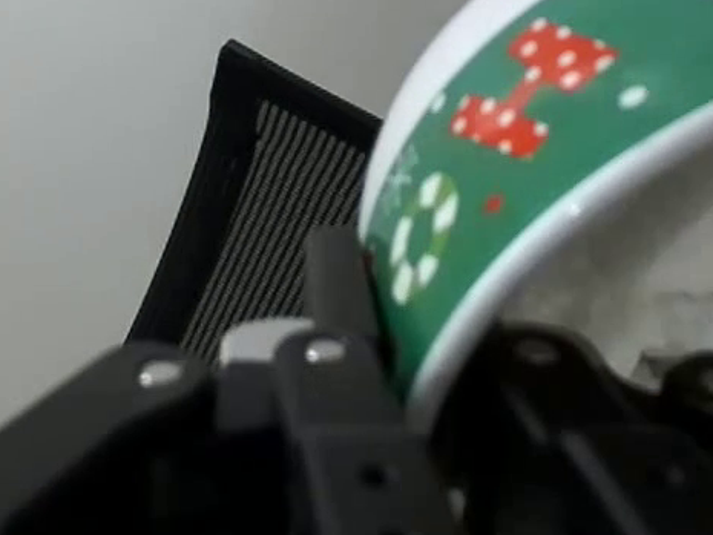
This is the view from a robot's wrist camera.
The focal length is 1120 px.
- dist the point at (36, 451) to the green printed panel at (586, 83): 7.0 cm
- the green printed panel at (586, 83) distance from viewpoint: 12.7 cm
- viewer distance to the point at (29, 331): 134.4 cm
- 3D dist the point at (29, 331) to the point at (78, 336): 6.1 cm
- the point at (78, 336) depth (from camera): 134.9 cm
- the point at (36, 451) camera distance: 10.5 cm
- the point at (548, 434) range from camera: 11.6 cm
